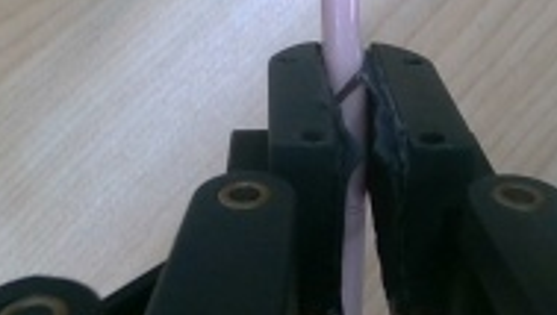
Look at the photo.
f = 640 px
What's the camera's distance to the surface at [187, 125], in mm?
219 mm
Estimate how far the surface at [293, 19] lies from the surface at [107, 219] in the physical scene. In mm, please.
93 mm
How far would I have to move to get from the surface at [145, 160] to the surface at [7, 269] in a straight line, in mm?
58 mm
